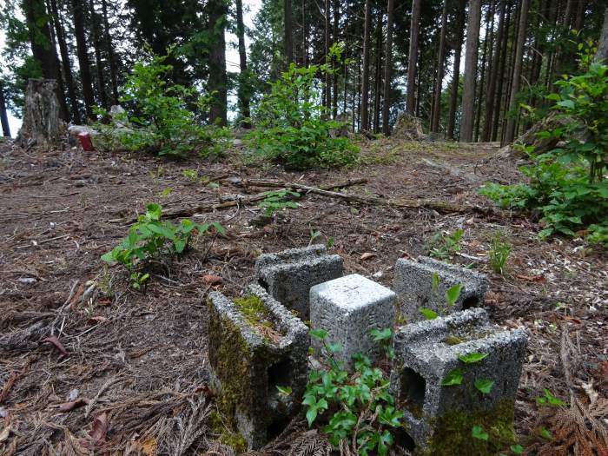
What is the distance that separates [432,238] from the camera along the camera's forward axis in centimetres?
332

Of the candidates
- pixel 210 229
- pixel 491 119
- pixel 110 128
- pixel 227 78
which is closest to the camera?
pixel 210 229

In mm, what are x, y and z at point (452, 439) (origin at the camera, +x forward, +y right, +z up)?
(1289, 524, -742)

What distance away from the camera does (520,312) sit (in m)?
2.36

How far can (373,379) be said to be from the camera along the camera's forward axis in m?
1.54

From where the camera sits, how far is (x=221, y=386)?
154cm

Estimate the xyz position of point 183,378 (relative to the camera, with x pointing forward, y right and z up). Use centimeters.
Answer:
(180, -59, -74)

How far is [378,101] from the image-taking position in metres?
19.3

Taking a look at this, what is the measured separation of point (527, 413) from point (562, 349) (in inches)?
22.2

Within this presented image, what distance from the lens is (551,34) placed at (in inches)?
435

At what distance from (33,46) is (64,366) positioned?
11.7 m

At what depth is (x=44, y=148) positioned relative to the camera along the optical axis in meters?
7.26

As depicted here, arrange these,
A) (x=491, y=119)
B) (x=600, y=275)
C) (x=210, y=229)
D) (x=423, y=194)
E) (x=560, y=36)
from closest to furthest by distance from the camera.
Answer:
1. (x=600, y=275)
2. (x=210, y=229)
3. (x=423, y=194)
4. (x=560, y=36)
5. (x=491, y=119)

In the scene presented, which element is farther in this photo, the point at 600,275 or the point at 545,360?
the point at 600,275

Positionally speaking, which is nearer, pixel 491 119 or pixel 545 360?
pixel 545 360

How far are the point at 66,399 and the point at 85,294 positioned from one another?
898 mm

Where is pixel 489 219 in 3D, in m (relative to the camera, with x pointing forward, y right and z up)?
(3.95, 2.00, 0.09)

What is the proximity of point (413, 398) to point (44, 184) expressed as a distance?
18.8 feet

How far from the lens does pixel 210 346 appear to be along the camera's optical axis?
1.65 metres

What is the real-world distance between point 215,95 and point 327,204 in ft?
30.4

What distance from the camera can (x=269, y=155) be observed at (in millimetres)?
6602

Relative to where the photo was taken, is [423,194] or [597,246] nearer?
[597,246]

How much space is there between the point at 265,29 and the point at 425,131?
749 inches
